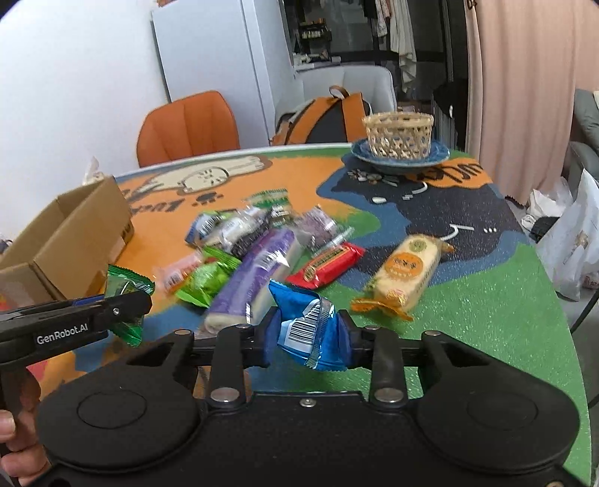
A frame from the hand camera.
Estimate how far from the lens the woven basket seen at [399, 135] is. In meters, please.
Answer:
0.353
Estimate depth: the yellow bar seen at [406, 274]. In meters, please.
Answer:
0.204
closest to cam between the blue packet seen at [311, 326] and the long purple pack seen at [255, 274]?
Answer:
blue packet
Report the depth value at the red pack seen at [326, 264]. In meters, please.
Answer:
0.236
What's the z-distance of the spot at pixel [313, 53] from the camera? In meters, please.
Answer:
2.523
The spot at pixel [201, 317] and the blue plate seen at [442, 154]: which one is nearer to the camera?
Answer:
spot at pixel [201, 317]
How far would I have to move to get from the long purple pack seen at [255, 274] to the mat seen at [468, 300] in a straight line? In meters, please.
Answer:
0.176
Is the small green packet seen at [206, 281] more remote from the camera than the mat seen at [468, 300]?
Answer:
yes
